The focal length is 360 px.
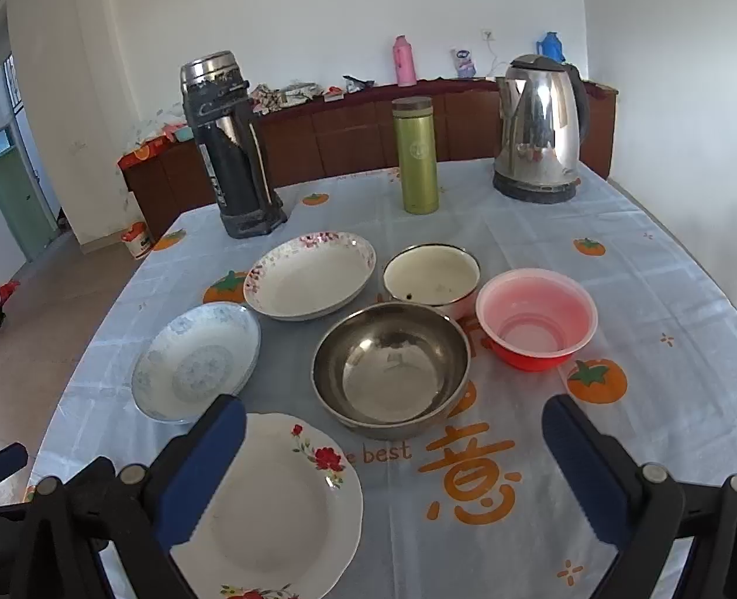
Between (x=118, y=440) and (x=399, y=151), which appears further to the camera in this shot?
(x=399, y=151)

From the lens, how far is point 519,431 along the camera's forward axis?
0.27 metres

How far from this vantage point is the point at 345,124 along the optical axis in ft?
6.70

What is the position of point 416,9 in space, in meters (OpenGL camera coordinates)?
(0.285, 1.965, -1.828)

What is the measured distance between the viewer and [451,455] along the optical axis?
26.6 cm

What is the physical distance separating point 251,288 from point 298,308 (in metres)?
0.07

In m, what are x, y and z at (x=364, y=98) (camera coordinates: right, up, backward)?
(-0.043, 1.228, -1.953)

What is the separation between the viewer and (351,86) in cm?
214.2

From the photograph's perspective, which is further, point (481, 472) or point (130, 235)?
point (130, 235)

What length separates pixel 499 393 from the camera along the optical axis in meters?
0.30

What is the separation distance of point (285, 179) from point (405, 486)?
7.648 feet

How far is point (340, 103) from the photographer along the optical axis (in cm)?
197.0

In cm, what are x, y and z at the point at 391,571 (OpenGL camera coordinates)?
(1.2, -19.5, -20.2)

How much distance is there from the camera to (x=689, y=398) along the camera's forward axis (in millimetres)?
233

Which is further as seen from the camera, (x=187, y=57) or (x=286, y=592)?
(x=187, y=57)

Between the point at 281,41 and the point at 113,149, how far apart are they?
1.81 metres

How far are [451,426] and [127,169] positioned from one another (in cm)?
293.3

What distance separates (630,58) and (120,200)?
4304mm

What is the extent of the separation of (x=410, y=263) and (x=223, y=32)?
8.875ft

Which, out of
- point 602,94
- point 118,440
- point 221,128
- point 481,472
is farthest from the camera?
point 602,94

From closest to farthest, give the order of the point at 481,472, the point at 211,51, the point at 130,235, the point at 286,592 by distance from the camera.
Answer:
1. the point at 286,592
2. the point at 481,472
3. the point at 211,51
4. the point at 130,235

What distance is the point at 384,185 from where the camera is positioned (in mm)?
689

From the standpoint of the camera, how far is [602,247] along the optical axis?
429 mm
